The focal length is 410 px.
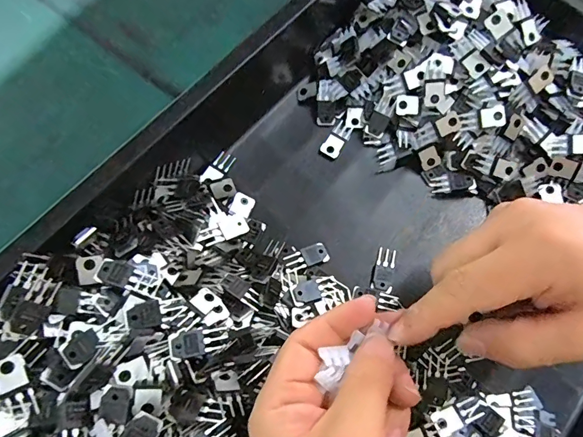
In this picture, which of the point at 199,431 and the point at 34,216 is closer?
the point at 199,431

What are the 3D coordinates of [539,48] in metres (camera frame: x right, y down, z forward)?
(0.191, -0.131, 0.300)

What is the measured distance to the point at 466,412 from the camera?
261 mm

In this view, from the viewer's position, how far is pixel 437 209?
1.064ft

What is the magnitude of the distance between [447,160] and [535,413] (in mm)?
199

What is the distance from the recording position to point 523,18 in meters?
0.30

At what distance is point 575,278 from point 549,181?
0.17m

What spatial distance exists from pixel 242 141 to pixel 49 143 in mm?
160

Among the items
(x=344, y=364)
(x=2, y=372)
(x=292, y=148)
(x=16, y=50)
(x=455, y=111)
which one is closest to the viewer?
(x=344, y=364)

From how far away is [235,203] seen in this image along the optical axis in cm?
32.3

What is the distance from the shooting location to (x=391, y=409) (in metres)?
0.20

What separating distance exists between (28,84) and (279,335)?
12.28 inches

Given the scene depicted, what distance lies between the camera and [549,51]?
0.30 metres

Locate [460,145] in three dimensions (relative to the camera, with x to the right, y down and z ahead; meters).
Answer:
(0.136, -0.058, 0.316)

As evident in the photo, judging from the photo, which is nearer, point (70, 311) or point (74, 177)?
point (70, 311)

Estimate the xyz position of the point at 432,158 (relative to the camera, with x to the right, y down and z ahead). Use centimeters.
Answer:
(11.7, -4.9, 32.6)

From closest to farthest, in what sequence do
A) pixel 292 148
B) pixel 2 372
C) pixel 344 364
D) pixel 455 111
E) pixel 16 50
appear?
pixel 344 364 → pixel 2 372 → pixel 455 111 → pixel 292 148 → pixel 16 50

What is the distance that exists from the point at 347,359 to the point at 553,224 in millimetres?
116

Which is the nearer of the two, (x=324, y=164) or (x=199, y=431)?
(x=199, y=431)

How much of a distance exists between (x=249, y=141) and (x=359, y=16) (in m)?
0.14

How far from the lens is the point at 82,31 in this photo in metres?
0.39

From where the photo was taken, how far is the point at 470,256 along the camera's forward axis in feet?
0.64

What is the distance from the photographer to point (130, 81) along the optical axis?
0.38m
